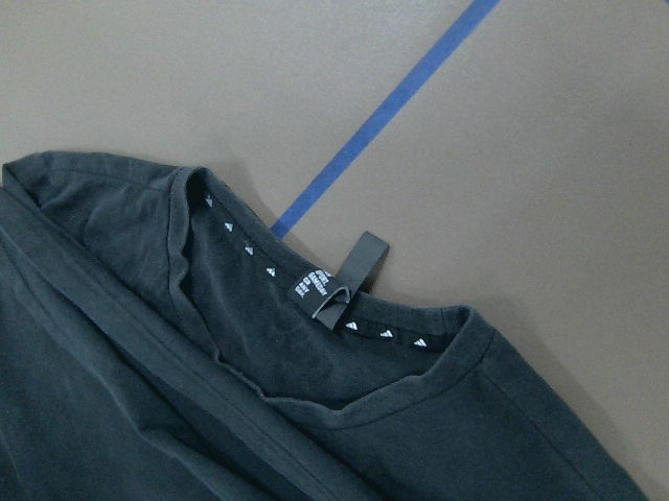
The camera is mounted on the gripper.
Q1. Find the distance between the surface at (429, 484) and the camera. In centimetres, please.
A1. 24.9 cm.

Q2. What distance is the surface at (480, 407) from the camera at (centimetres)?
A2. 23.8 cm.

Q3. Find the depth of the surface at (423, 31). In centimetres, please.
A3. 24.9 cm.

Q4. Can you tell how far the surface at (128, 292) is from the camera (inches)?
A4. 12.0 in.

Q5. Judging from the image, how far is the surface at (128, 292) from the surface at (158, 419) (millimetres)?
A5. 80 mm.

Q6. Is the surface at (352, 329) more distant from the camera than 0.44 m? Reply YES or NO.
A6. NO.

